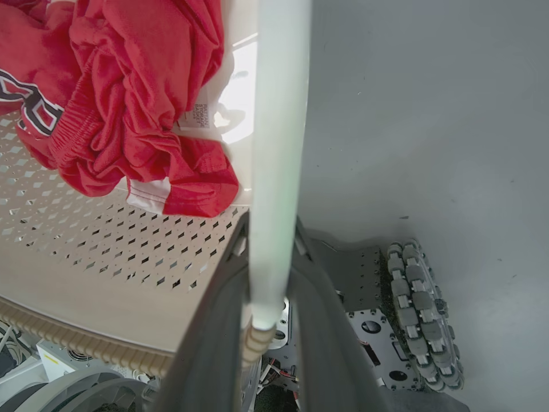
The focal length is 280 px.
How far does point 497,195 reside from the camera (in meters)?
0.437

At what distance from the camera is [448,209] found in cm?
47.0

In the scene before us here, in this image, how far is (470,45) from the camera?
34.9 cm

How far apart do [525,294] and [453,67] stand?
0.434 metres

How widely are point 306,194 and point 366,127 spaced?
0.514 ft

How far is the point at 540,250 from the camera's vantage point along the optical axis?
1.516 feet

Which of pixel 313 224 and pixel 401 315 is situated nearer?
pixel 401 315

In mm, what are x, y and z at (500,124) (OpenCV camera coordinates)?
(310, -112, 386)

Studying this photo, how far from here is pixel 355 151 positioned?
458 millimetres

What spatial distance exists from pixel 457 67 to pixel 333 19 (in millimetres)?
176

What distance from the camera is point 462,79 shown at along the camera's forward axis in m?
0.371

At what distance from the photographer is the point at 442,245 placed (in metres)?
0.507

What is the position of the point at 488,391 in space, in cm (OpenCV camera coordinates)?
(50.6, 43.8, 65.7)

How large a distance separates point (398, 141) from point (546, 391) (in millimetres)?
685

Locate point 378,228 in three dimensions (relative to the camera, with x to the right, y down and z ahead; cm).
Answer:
(18.9, 4.0, 52.1)

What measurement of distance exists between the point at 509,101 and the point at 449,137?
8.1cm

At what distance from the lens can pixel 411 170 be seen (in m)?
0.452

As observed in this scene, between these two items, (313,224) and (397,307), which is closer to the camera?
(397,307)

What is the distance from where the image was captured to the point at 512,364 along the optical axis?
1.971ft

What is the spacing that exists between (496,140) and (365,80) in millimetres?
203
